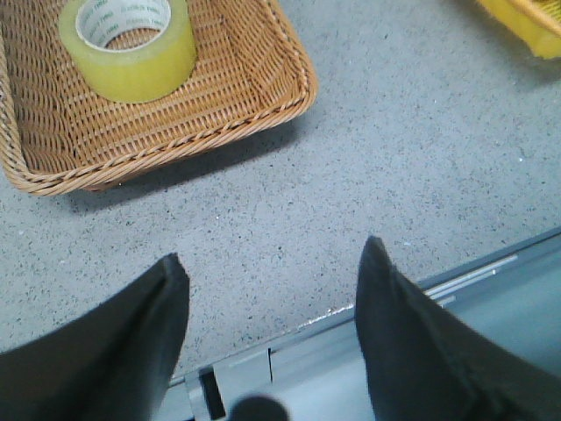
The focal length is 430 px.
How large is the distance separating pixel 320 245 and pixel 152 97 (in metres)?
0.202

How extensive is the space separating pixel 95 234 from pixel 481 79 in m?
0.388

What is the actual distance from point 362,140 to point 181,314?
315mm

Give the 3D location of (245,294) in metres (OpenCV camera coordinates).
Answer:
(-0.027, 0.080, 0.334)

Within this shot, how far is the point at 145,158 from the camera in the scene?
31.1 centimetres

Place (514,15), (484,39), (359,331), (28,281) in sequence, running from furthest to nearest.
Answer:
(484,39) > (514,15) > (28,281) > (359,331)

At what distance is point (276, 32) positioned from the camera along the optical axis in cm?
36.8

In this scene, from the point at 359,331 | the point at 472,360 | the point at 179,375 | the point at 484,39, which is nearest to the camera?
the point at 472,360

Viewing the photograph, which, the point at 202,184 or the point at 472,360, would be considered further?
the point at 202,184

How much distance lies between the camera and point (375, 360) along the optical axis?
10.5 cm

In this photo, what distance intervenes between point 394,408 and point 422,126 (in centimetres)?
34.6

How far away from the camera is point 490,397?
6.3cm

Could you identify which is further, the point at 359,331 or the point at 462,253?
the point at 462,253

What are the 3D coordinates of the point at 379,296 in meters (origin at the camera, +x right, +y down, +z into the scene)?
(0.024, 0.026, 0.105)

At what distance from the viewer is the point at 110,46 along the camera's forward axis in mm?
425

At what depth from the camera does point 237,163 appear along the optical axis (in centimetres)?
38.6

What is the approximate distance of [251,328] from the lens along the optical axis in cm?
32.3

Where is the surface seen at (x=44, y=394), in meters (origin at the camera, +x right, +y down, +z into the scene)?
(-0.032, 0.028, 0.059)

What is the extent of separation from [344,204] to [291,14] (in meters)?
0.230

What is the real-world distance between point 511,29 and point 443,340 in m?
0.435

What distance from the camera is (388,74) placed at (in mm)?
433

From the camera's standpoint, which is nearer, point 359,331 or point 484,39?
point 359,331

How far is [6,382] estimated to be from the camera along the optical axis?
2.40 inches
